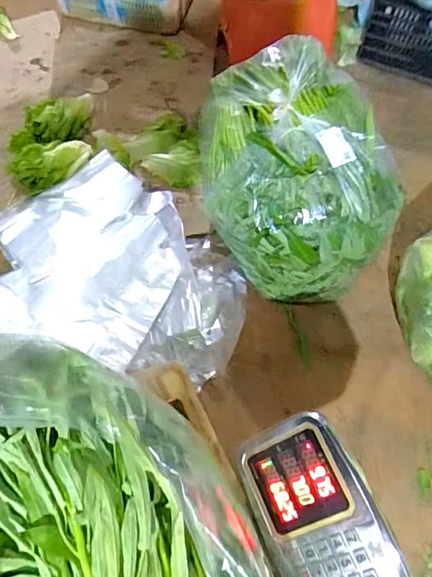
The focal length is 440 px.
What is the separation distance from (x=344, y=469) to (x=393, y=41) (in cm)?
133.4

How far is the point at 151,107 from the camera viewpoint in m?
1.326

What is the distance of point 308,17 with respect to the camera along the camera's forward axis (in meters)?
1.307

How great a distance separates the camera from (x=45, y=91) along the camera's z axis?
1.342m

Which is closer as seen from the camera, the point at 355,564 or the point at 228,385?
the point at 355,564

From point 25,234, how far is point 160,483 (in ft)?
2.532

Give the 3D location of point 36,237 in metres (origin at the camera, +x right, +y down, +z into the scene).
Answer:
(-0.429, -0.121, 1.056)

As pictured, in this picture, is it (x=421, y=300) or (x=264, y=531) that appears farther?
(x=421, y=300)

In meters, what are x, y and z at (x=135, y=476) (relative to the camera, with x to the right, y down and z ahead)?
(-0.086, 0.201, 0.471)

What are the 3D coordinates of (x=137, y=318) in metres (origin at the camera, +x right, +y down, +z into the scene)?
(-0.179, 0.068, 1.011)

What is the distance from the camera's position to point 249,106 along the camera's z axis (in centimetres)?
86.9

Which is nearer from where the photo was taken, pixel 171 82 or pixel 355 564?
pixel 355 564

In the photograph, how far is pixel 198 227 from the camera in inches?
46.54

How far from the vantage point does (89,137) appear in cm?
119.7

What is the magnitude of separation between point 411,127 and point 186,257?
1.010 metres

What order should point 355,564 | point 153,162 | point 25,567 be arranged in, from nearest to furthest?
point 25,567 < point 355,564 < point 153,162

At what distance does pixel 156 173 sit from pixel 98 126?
0.903ft

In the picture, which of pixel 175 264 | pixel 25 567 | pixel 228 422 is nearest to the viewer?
pixel 25 567

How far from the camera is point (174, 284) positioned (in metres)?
1.053

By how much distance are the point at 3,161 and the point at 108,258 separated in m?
0.407

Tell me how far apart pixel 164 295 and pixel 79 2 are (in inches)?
41.22

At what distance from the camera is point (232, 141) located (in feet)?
2.915

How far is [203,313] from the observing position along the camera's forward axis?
1003 millimetres
